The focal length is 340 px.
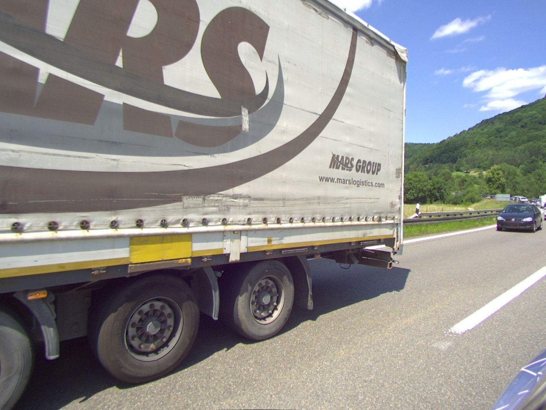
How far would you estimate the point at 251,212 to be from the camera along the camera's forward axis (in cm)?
344

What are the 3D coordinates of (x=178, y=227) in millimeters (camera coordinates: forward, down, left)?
(2899, 182, 819)

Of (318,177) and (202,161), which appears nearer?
(202,161)

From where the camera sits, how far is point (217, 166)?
10.3ft

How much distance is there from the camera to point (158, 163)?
2750mm

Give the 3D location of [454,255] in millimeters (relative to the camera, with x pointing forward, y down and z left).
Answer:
(9516, 1326, -4962)

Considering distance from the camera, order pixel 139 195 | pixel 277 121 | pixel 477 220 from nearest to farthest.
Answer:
pixel 139 195 → pixel 277 121 → pixel 477 220

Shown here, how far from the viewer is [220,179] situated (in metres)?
3.16

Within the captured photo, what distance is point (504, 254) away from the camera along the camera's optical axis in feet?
33.1

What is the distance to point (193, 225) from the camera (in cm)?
297

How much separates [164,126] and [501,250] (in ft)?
37.5

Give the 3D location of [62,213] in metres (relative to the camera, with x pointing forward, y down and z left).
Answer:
(2.27, 0.06, 1.44)

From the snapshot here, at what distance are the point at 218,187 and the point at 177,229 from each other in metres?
0.55

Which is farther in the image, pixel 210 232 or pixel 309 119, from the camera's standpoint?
pixel 309 119

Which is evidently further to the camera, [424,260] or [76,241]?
[424,260]

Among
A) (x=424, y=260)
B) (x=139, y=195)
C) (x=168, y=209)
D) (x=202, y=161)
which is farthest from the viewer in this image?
(x=424, y=260)

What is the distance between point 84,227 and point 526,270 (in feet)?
28.8

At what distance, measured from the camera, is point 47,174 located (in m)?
2.21

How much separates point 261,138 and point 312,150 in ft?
2.72

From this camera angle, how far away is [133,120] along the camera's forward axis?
259 centimetres

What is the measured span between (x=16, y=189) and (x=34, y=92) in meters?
0.62

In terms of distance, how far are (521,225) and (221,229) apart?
1987cm

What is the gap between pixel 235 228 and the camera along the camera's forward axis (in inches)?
130
